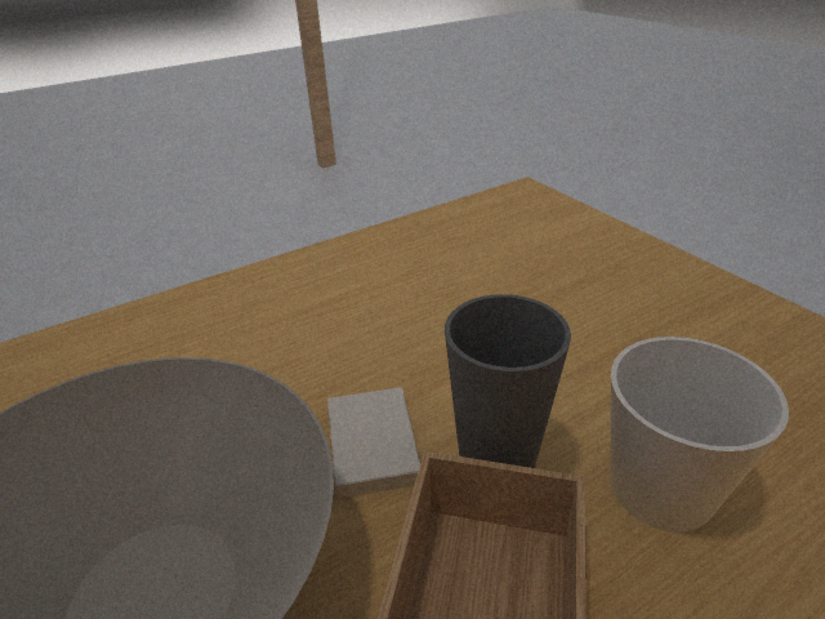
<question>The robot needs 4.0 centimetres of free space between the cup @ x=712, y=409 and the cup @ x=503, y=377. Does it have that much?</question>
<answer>no</answer>
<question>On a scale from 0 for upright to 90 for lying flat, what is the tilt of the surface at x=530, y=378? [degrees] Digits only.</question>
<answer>5</answer>
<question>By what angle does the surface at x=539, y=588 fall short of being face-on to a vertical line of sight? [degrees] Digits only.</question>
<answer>0</answer>
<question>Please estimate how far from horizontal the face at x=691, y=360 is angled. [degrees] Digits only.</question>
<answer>81</answer>
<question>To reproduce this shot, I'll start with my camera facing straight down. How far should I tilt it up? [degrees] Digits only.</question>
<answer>54</answer>
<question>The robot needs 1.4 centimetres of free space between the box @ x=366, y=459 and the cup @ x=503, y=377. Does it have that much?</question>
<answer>yes</answer>
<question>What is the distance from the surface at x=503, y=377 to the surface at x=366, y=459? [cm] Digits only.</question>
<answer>12.8</answer>
